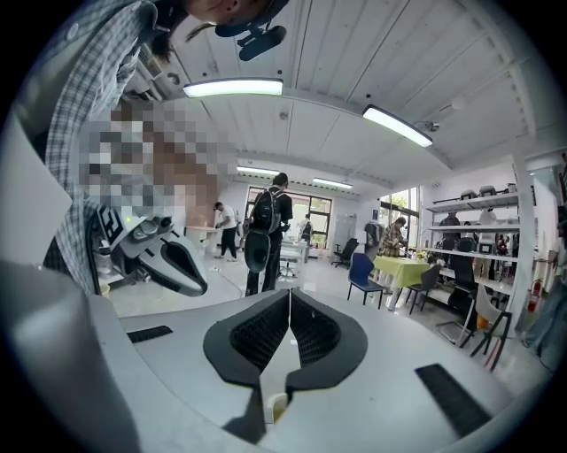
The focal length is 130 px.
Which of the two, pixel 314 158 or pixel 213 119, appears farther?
pixel 314 158

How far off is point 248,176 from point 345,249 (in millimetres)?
4322

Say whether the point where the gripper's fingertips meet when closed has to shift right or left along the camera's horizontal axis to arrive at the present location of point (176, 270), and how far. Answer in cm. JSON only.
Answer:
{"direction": "left", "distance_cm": 14.8}

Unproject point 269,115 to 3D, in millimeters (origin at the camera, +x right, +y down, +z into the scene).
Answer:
(-302, -1861, 1870)

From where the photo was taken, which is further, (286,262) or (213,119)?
(286,262)

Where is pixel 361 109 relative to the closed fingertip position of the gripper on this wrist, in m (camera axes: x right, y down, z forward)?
(1.003, -1.644, 1.235)

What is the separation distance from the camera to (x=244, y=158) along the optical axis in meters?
3.128

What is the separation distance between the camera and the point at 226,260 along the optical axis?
3274 mm

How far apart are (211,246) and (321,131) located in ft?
13.628

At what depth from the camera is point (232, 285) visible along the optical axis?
2018mm

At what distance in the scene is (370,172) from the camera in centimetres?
316.4

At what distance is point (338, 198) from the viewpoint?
4.779 meters

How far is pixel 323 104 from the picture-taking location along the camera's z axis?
1298 mm

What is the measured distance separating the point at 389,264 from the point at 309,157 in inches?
112.16

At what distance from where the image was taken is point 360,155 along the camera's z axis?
8.306 feet

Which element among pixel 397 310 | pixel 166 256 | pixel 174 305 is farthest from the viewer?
pixel 397 310

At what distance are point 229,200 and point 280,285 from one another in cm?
358.5

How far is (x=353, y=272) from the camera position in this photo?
1789 millimetres

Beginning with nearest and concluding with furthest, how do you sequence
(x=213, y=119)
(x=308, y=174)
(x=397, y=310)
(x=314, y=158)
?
(x=397, y=310) < (x=213, y=119) < (x=314, y=158) < (x=308, y=174)

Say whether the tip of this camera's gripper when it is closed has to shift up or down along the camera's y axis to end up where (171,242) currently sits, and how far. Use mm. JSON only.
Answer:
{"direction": "up", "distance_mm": 27}

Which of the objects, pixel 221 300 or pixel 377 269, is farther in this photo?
pixel 377 269

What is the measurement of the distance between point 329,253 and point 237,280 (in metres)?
3.390

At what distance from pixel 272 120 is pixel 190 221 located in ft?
10.439

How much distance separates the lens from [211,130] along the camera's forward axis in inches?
90.09

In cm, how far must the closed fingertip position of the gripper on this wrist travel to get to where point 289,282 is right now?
263.7

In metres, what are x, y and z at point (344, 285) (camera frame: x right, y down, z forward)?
(1.207, 1.275, 2.613)

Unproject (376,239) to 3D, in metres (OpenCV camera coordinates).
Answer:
(3.639, 0.549, 4.881)
